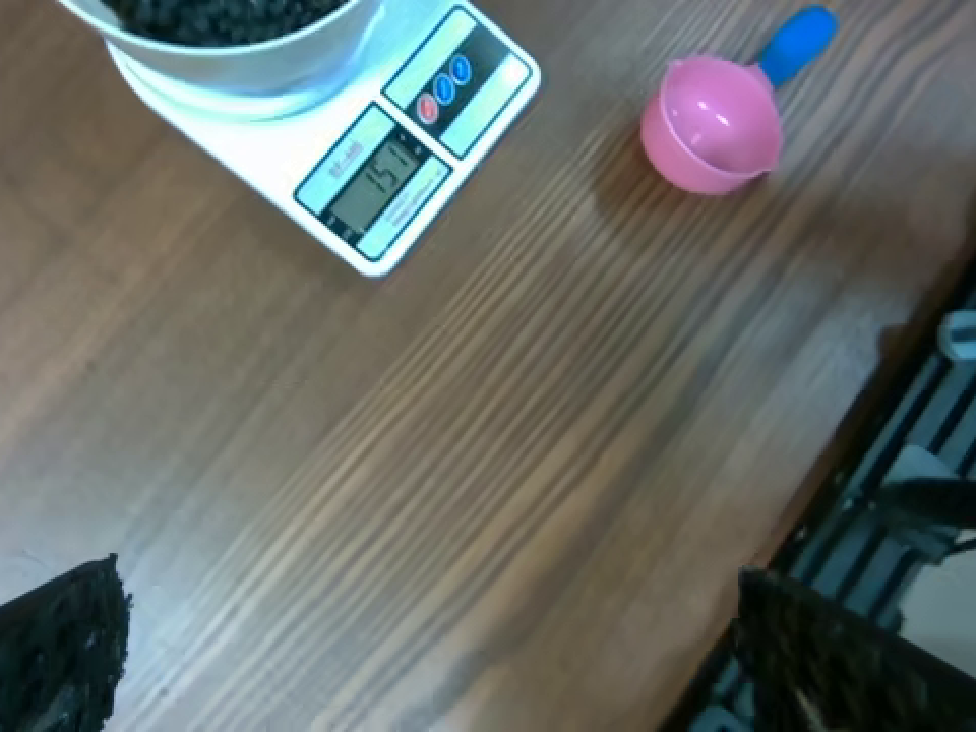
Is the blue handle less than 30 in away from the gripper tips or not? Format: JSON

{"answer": true}

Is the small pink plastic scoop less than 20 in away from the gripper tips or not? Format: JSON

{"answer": true}

